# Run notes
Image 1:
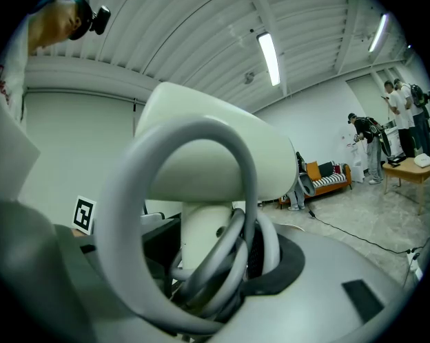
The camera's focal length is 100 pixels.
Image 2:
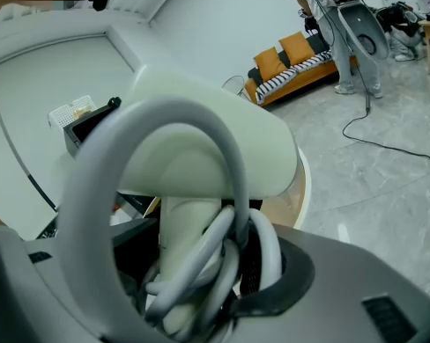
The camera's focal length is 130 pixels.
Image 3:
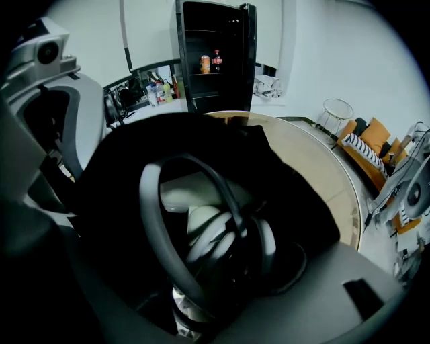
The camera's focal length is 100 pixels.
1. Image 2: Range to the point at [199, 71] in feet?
About 6.9 ft
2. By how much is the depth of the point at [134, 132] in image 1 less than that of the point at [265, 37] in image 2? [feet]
1.0 ft
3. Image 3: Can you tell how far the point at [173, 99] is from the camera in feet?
About 3.0 ft
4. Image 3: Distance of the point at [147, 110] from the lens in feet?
About 2.7 ft
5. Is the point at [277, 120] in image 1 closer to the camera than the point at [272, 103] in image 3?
No
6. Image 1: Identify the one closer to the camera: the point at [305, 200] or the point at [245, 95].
The point at [305, 200]
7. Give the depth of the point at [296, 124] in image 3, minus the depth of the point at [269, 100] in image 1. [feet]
-3.4 ft
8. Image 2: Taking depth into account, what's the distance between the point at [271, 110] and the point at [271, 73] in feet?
About 1.8 ft
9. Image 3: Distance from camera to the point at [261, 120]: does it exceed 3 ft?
No
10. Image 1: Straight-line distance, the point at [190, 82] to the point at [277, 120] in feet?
About 8.3 ft
